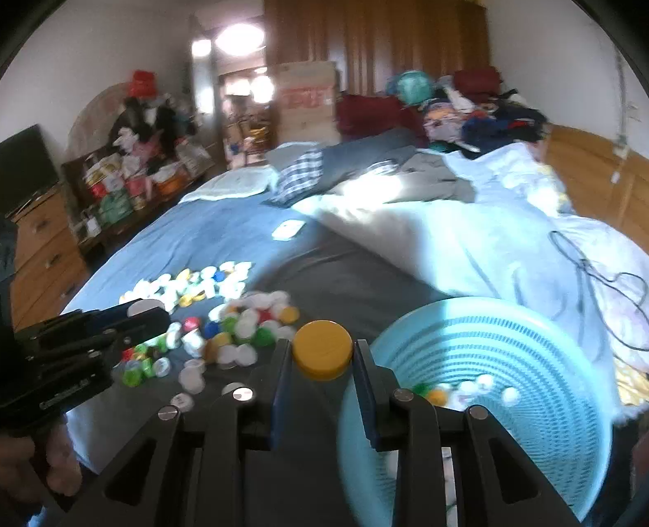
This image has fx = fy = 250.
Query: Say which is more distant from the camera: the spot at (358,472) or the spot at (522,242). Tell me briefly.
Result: It would be the spot at (522,242).
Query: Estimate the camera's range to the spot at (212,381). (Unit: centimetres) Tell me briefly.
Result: Its depth is about 31.1cm.
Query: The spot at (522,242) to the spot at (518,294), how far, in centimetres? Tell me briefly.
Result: They're about 17.0cm apart.
